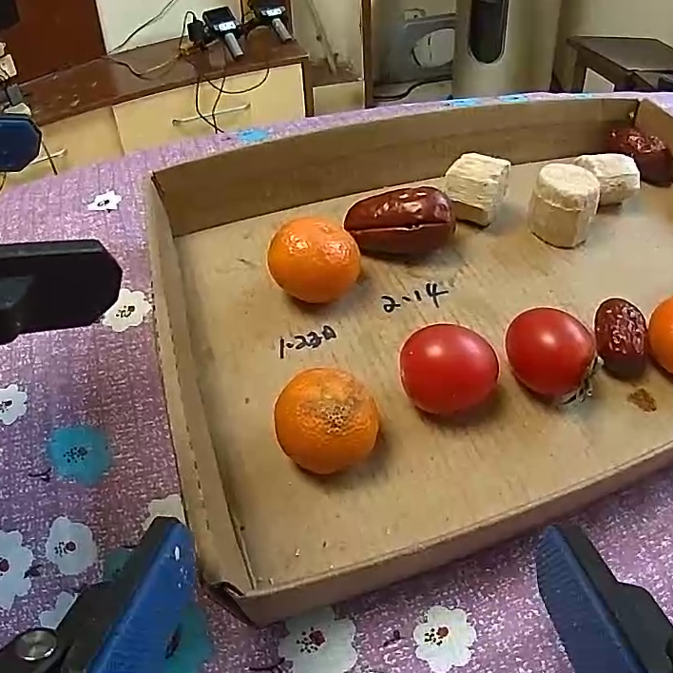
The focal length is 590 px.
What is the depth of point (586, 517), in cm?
17.6
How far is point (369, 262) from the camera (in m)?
0.25
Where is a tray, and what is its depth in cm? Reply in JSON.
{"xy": [286, 540], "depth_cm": 17.3}
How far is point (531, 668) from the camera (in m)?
0.14
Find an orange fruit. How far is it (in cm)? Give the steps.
Pixel: (323, 411)
Opposite edges: (326, 367), (326, 473)
Size in the image = 473 - 367 = 106 px
Real size: about 3.2 cm
Depth = focal length * real size / size in the image = 590 * 3.2 / 106 = 17.8 cm
